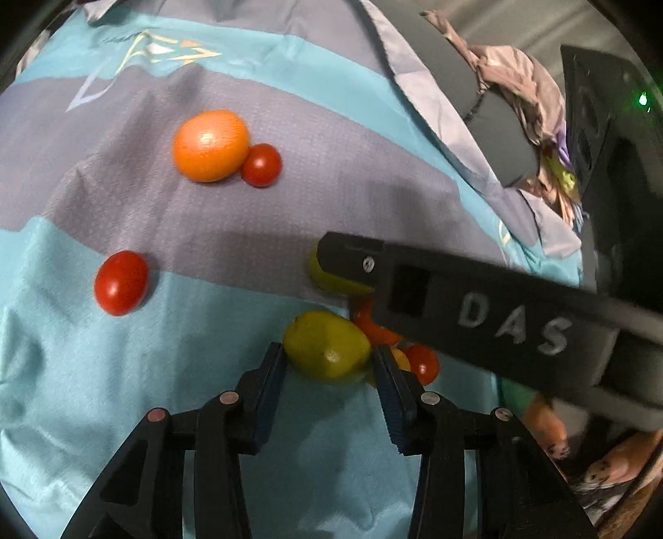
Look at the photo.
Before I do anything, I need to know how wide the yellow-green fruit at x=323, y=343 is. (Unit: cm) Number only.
3.8
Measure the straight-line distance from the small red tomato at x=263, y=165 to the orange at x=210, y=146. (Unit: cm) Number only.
3.8
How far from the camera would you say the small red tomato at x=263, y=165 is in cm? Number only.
13.9
